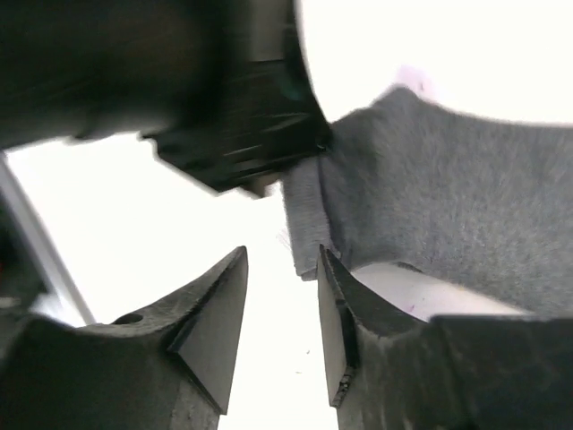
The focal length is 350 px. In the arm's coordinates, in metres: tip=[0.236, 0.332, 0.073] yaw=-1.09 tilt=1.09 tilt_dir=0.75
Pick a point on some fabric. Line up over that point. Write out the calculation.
Fabric: pixel (460, 197)
Going straight down, the gripper lands at: (334, 259)
Error right in the picture ~ 0.069 m
Error up in the picture ~ 0.031 m
Picture right, in the arm's axes = (cos(yaw), sin(yaw)) = (cos(-1.09), sin(-1.09)) = (0.462, -0.887)
Picture up, in the arm's axes = (-sin(yaw), cos(yaw)) = (0.887, 0.462)
Move = error right * picture right + error up * picture up = 0.069 * (0.462, -0.887) + 0.031 * (0.887, 0.462) = (0.059, -0.047) m
Goal = tip + move = (0.236, 0.332) + (0.059, -0.047) = (0.295, 0.285) m
Distance to move = sqrt(0.059**2 + (-0.047)**2) = 0.075 m
Lined up to begin with (within 0.02 m)? 0.075 >= 0.02, so no
